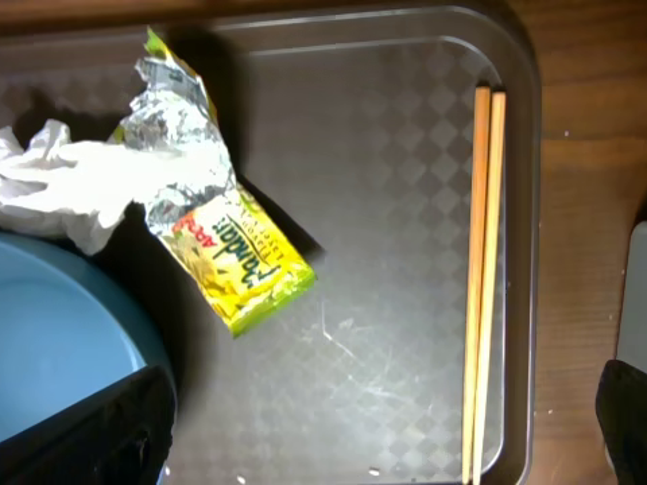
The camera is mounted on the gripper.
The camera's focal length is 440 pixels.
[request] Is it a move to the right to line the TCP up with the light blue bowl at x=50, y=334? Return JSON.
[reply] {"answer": false}
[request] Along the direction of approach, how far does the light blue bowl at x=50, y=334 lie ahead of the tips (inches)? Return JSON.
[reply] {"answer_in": 6.0}
